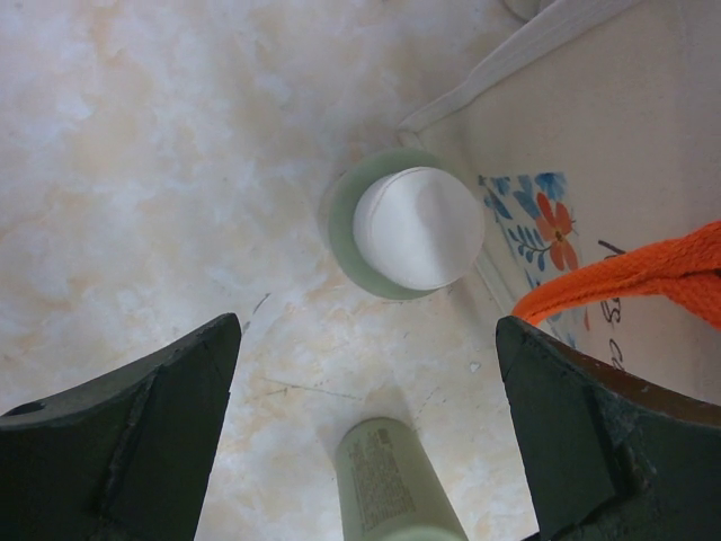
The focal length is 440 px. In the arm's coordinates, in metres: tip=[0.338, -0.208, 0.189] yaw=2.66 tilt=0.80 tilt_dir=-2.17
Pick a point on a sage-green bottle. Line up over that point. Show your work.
Sage-green bottle: at (417, 225)
Spot straight below the gripper: (344, 279)
Offset right in the image ≈ 0.020 m
Offset up in the image ≈ 0.035 m
Image right, in the arm's axes = (cos(yaw), sin(yaw)) = (cos(2.66), sin(2.66)) = (-0.886, 0.463)
Image up, in the arm's axes = (-sin(yaw), cos(yaw)) = (-0.463, -0.886)
Move = offset right × image right + offset up × image up = 0.020 × (-0.886, 0.463) + 0.035 × (-0.463, -0.886) = (-0.034, -0.022) m
New position = tip + move = (0.338, -0.208) + (-0.034, -0.022) = (0.304, -0.230) m
Distance to move = √((-0.034)² + (-0.022)²) = 0.040 m
Lined up before the move (within 0.02 m)? 0.040 ≥ 0.02, so no
